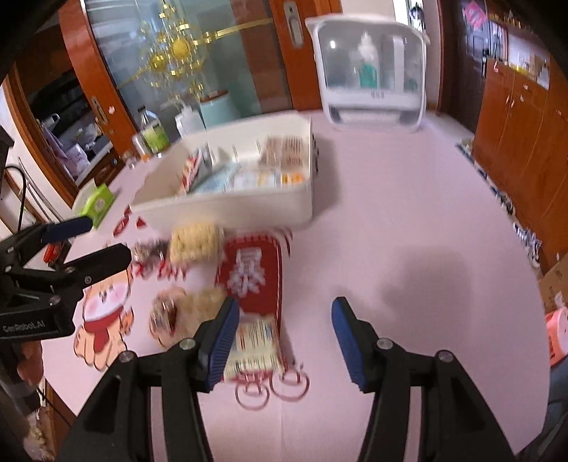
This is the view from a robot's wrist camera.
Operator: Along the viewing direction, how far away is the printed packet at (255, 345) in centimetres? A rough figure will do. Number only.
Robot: 21
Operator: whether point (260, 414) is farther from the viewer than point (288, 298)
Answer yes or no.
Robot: no
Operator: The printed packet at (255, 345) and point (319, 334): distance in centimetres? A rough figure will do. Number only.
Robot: 7
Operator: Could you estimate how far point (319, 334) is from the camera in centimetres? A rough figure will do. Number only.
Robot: 22
